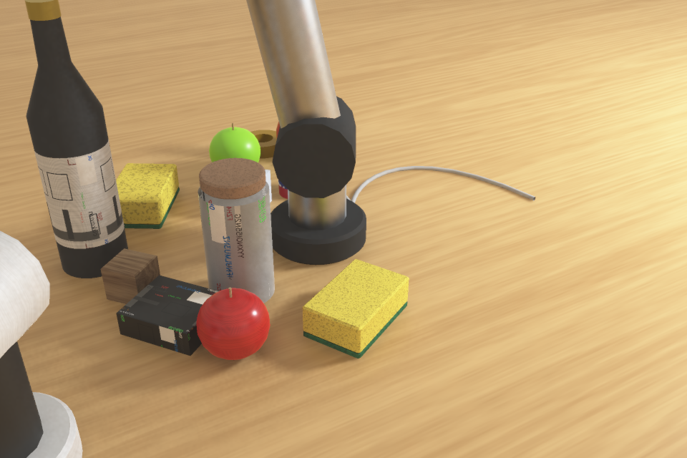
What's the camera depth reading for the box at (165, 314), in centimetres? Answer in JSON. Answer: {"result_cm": 71.1}
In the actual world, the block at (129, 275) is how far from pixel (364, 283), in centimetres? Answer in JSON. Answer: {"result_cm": 24.5}
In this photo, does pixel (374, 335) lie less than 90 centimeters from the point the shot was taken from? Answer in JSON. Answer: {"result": true}
